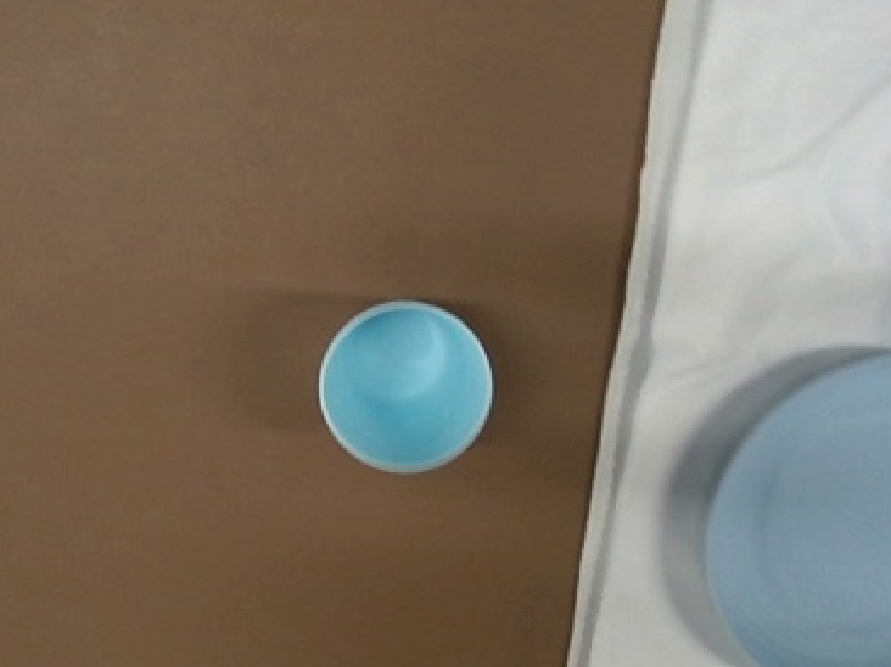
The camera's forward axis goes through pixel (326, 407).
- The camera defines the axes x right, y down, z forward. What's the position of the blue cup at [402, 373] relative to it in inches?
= (1.5, -0.7, 19.0)
